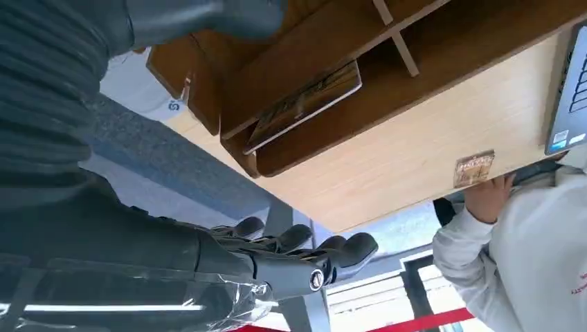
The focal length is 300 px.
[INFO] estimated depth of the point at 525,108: 37.4 centimetres
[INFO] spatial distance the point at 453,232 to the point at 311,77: 79.2 centimetres
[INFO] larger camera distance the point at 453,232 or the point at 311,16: The point at 453,232
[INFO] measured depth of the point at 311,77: 14.5 centimetres
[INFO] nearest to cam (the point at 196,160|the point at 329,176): The point at 329,176
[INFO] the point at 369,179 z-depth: 46.2 centimetres
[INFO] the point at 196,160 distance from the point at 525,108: 141.6 centimetres
